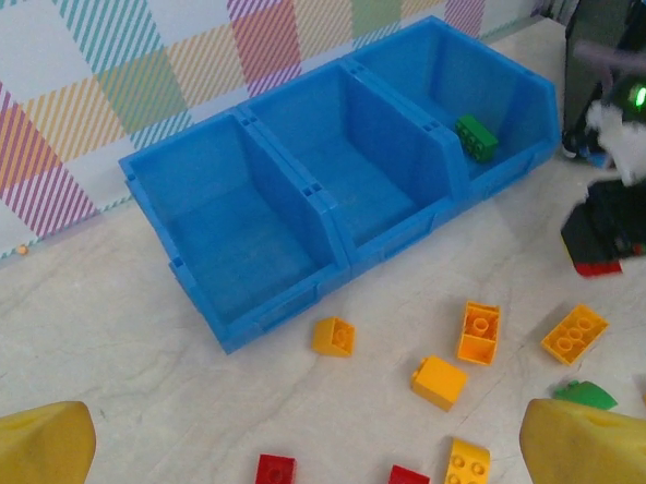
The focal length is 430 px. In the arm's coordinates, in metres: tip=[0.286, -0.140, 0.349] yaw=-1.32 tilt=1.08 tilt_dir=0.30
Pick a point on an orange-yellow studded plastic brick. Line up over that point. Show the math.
Orange-yellow studded plastic brick: pixel (582, 327)
Spot straight below the gripper: below the image
Gap right in the image: about 0.248 m
Gap up in the image: about 0.167 m
Image right, in the arm's axes = (cos(yaw), sin(yaw)) = (cos(-1.32), sin(-1.32)) = (0.248, -0.969)
Image up, in the arm's axes = (-sin(yaw), cos(yaw)) = (0.969, 0.248)
Move = gap right * image right + gap up * image up = 0.248 * (0.248, -0.969) + 0.167 * (0.969, 0.248) = (0.223, -0.199) m
Goal = tip + move = (0.286, -0.140) + (0.223, -0.199) = (0.509, -0.339) m
Length of the move = sqrt(0.223^2 + (-0.199)^2) = 0.299 m
Already lined up (within 0.02 m)? 0.299 >= 0.02, so no
